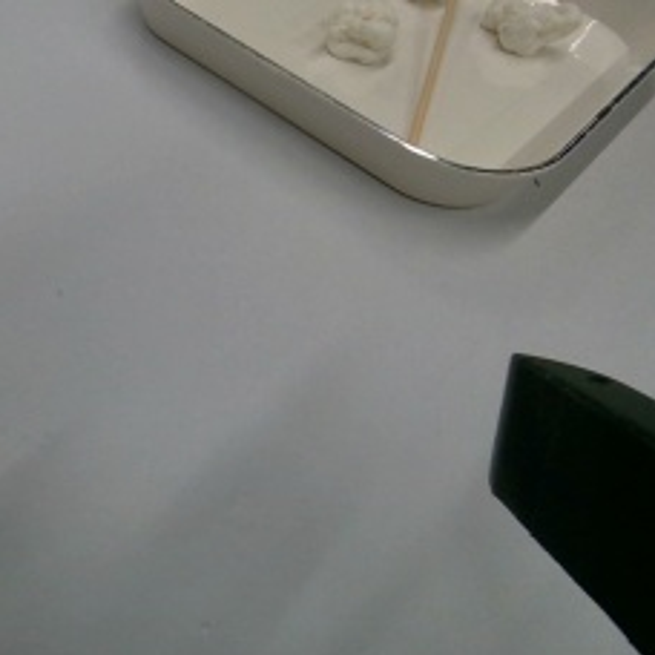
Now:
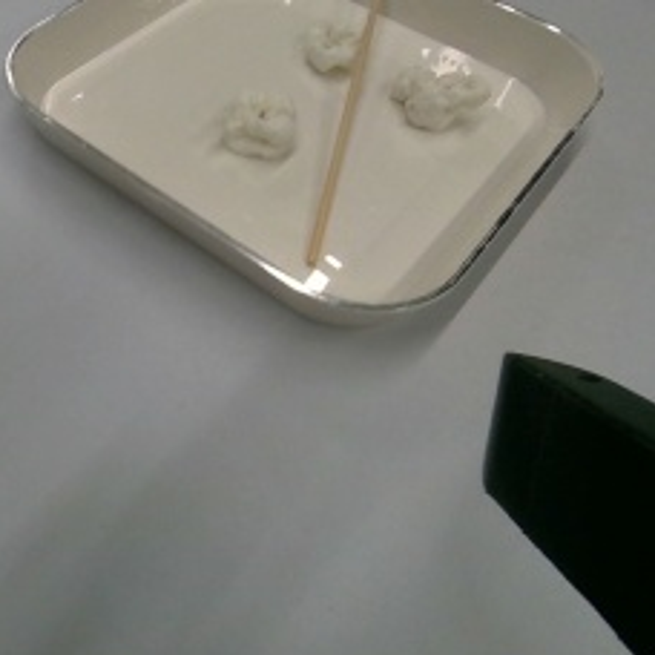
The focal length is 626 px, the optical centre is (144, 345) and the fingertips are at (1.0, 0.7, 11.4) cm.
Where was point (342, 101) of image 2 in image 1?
[436, 24]
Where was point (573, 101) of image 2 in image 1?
out of view
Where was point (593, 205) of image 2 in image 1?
out of view
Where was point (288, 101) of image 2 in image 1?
[390, 11]
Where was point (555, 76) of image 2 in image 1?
[640, 17]
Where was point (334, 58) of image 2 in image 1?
out of view
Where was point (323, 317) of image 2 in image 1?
[423, 191]
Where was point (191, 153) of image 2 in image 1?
[295, 53]
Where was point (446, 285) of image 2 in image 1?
[550, 161]
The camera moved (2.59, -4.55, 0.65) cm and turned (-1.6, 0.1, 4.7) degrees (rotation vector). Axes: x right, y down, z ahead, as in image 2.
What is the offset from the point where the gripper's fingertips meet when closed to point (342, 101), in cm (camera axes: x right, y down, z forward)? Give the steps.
Same point in image 1: (436, 24)
Lens distortion: small
Without the rotation = (436, 24) rotated by (1.6, -0.1, -4.7) degrees = (411, -21)
Disparity in y = -21 − 101 = -122 px
Pixels from centre = -21 − 345 = -366 px
Depth = (focal length × move down − pixels from centre × move ahead) / disparity = (626 × (-4.55) − (-366) × 0.65) / (-122) = (-2848.3 − (-237.9)) / (-122) = -2610.4 / (-122) = 21.4 cm
Right of the camera = (x − centre x) × depth / focal length = (342 − 144) × 21.4 / 626 = 6.8 cm
Down from the camera = (y − centre y) × depth / focal length = (101 − 345) × 21.4 / 626 = -8.3 cm
Offset = (right, down, depth) − fingertips = (6.8, -8.3, 21.4) − (1.0, 0.7, 11.4) = (5.8, -9.0, 10.0) cm
Between the fingers? no
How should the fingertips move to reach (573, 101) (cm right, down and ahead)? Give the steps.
Same point in image 1: out of view, so can't triangulate
Depth by eye ≈ 20.1 cm
Right of the camera = (x − centre x) × depth / focal length = (573 − 144) × 20.1 / 626 = 13.8 cm
Down from the camera = (y − centre y) × depth / focal length = (101 − 345) × 20.1 / 626 = -7.8 cm
Offset = (right, down, depth) − fingertips = (13.8, -7.8, 20.1) − (1.0, 0.7, 11.4) = (12.8, -8.5, 8.7) cm
Between the fingers? no
